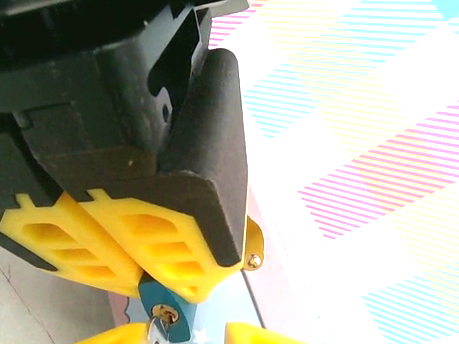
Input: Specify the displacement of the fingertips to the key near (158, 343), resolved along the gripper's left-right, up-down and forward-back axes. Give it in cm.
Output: Left 0.8 cm, down 0.9 cm and forward 0.8 cm.
